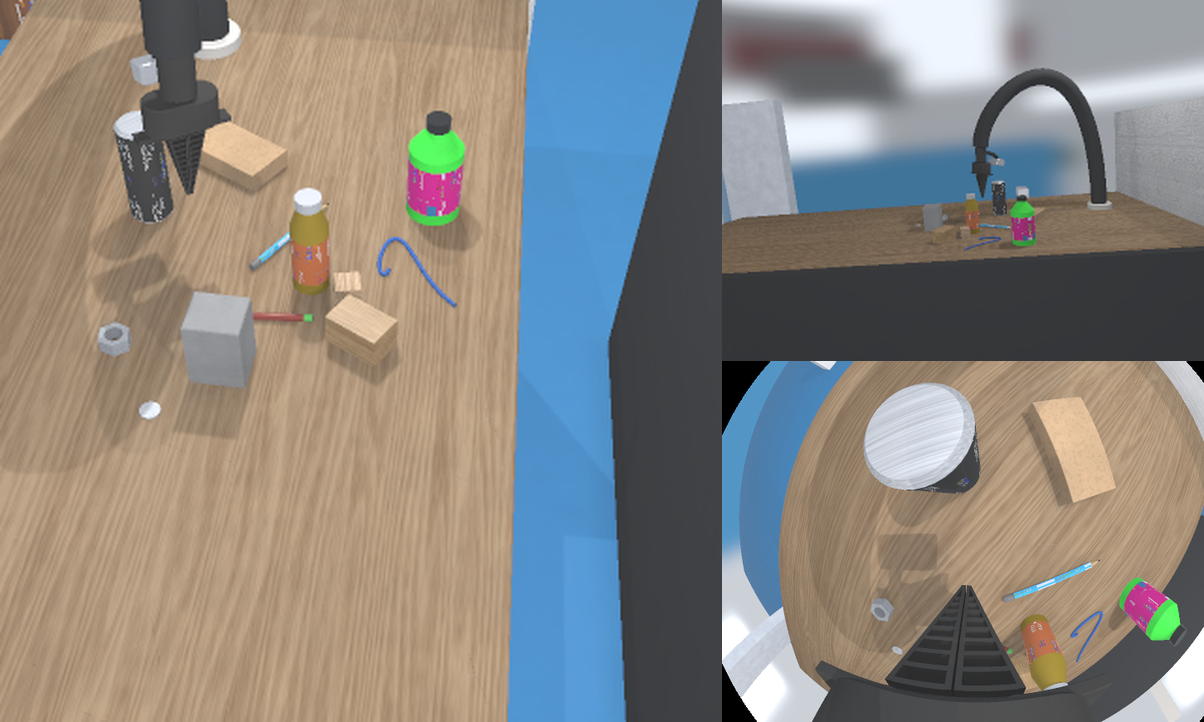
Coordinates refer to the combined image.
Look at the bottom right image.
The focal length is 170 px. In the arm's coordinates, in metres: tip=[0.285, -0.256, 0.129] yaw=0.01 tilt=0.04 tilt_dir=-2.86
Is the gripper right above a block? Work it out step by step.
Block: at (1024, 671)
Going straight down, the gripper lands at: (973, 551)
Error right in the image: about 0.087 m
Error up in the image: about -0.197 m
Image right, in the arm's axes = (cos(yaw), sin(yaw)) = (cos(0.01), sin(0.01)) = (1.000, 0.010)
Image up, in the arm's axes = (-sin(yaw), cos(yaw)) = (-0.010, 1.000)
Move = error right * image right + error up * image up = 0.087 * (1.000, 0.010) + (-0.197) * (-0.010, 1.000) = (0.089, -0.196) m
Goal = tip + move = (0.285, -0.256) + (0.089, -0.196) = (0.374, -0.452) m
Distance to move = sqrt(0.089^2 + (-0.196)^2) = 0.215 m
Lined up (within 0.02 m)? 0.215 >= 0.02, so no
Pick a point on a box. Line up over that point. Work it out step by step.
Box: at (1072, 447)
Going straight down, the gripper lands at: (973, 551)
Error right in the image: about 0.105 m
Error up in the image: about 0.127 m
Image right, in the arm's axes = (cos(yaw), sin(yaw)) = (cos(0.01), sin(0.01)) = (1.000, 0.010)
Image up, in the arm's axes = (-sin(yaw), cos(yaw)) = (-0.010, 1.000)
Move = error right * image right + error up * image up = 0.105 * (1.000, 0.010) + 0.127 * (-0.010, 1.000) = (0.104, 0.128) m
Goal = tip + move = (0.285, -0.256) + (0.104, 0.128) = (0.389, -0.128) m
Distance to move = sqrt(0.104^2 + 0.128^2) = 0.165 m
Lined up before the move (within 0.02 m)? 0.165 >= 0.02, so no
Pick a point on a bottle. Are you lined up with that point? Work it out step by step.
Bottle: at (1043, 654)
Going straight down, the gripper lands at: (973, 551)
Error right in the image: about 0.085 m
Error up in the image: about -0.097 m
Image right, in the arm's axes = (cos(yaw), sin(yaw)) = (cos(0.01), sin(0.01)) = (1.000, 0.010)
Image up, in the arm's axes = (-sin(yaw), cos(yaw)) = (-0.010, 1.000)
Move = error right * image right + error up * image up = 0.085 * (1.000, 0.010) + (-0.097) * (-0.010, 1.000) = (0.086, -0.096) m
Goal = tip + move = (0.285, -0.256) + (0.086, -0.096) = (0.371, -0.352) m
Distance to move = sqrt(0.086^2 + (-0.096)^2) = 0.129 m
Lined up (within 0.02 m)? 0.129 >= 0.02, so no
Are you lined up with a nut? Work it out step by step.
Nut: at (885, 607)
Going straight down, the gripper lands at: (973, 551)
Error right in the image: about -0.131 m
Error up in the image: about -0.086 m
Image right, in the arm's axes = (cos(yaw), sin(yaw)) = (cos(0.01), sin(0.01)) = (1.000, 0.010)
Image up, in the arm's axes = (-sin(yaw), cos(yaw)) = (-0.010, 1.000)
Move = error right * image right + error up * image up = -0.131 * (1.000, 0.010) + (-0.086) * (-0.010, 1.000) = (-0.130, -0.087) m
Goal = tip + move = (0.285, -0.256) + (-0.130, -0.087) = (0.155, -0.343) m
Distance to move = sqrt((-0.130)^2 + (-0.087)^2) = 0.156 m
Lined up (within 0.02 m)? 0.156 >= 0.02, so no
